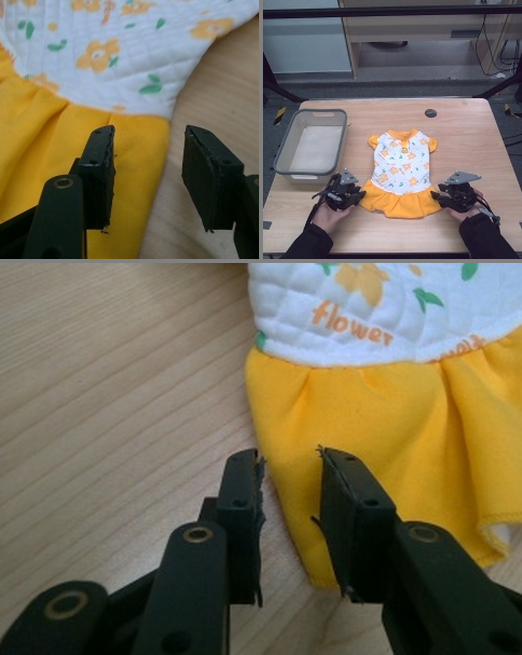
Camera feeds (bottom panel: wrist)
Prompt: Give me the range from the camera to the spot at (237, 574). Report lengths in mm. Format: JSON
Response: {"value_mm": 78}

Prompt: Tell which is farther away: the little dress at (432, 418) or the spot at (240, 283). Format: JSON
Response: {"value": "spot at (240, 283)"}

Prompt: Which is nearest the camera out of the spot at (175, 410) and the spot at (276, 407)? Format: JSON
Response: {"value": "spot at (276, 407)"}

Prompt: Is the spot at (335, 598) more remote from the camera than the spot at (111, 386)? Format: JSON
Response: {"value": false}

Prompt: Compute the depth of the spot at (201, 322) in camera coordinates. Report lengths in mm. Format: JSON
Response: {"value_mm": 152}

Prompt: Based on this photo, what's the distance between the spot at (111, 386) and the little dress at (432, 418)? Report lengths in mm. Format: JSON
Response: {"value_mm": 116}

